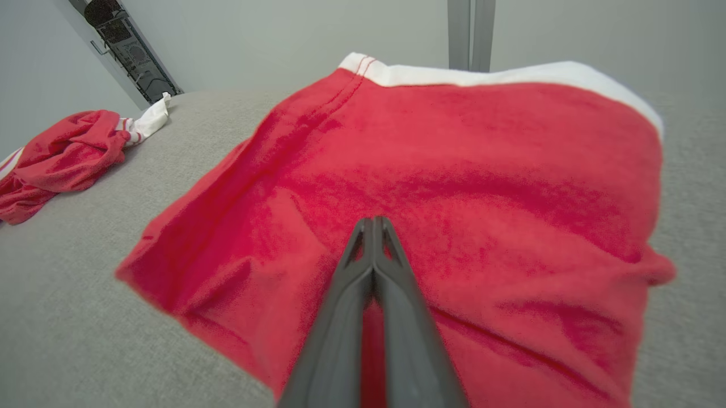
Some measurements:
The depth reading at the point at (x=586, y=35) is 42.1 cm.
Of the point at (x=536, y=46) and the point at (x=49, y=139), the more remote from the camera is the point at (x=536, y=46).
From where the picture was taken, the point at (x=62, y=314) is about 18.3 cm away.
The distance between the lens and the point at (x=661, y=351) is 9.9 cm.
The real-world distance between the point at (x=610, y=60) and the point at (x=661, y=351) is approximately 51.8 cm.
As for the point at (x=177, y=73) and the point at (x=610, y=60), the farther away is the point at (x=177, y=73).
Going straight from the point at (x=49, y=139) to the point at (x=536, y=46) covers 71.3 cm.
